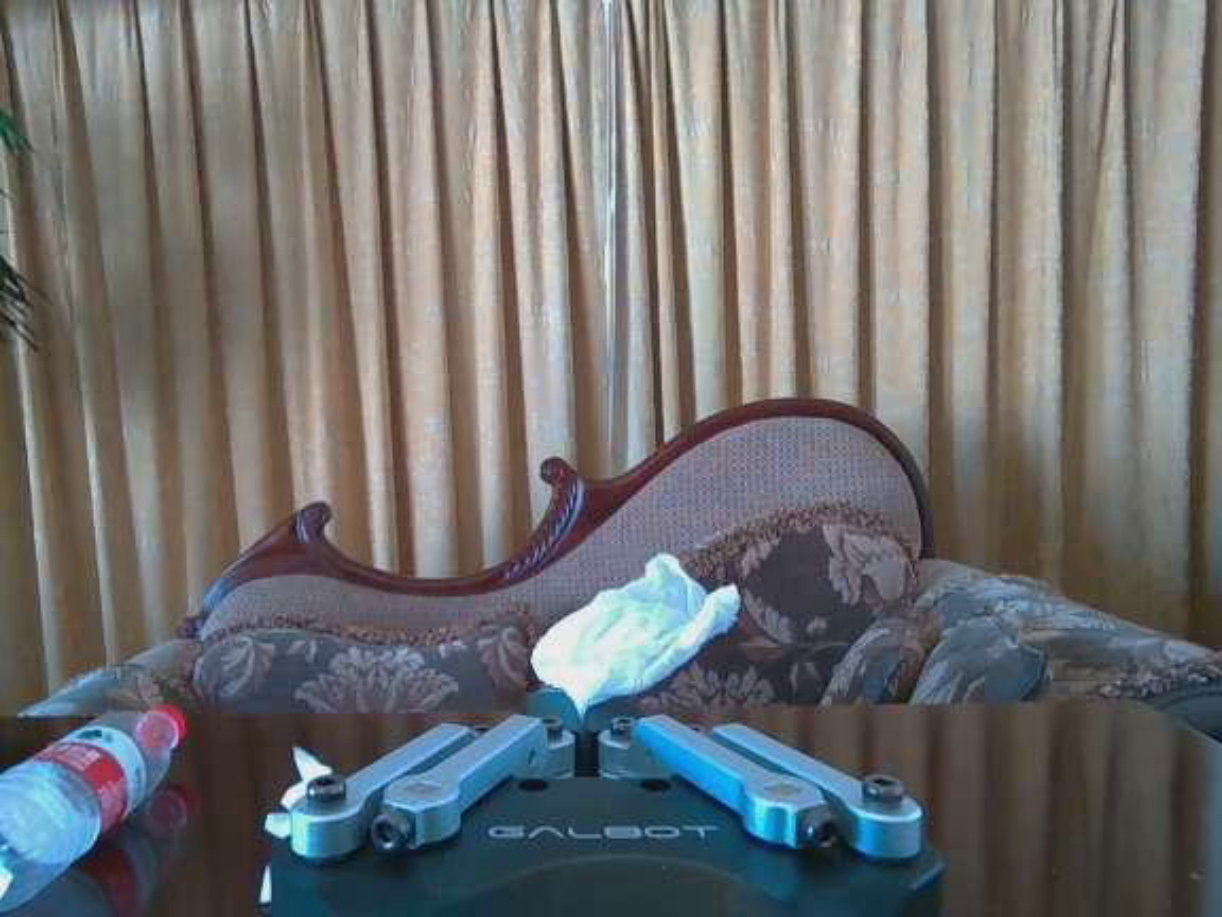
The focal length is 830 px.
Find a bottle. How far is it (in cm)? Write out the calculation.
Pixel: (30, 822)
Edges: (29, 761), (88, 849)
Apparent size = sqrt((88 - 29)^2 + (849 - 761)^2) = 106 px
Real size ≈ 5.9 cm
Depth = focal length * real size / apparent size = 830 * 5.9 / 106 = 46.2 cm
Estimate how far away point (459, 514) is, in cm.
242.8
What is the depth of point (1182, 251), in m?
2.205
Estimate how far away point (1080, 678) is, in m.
1.015
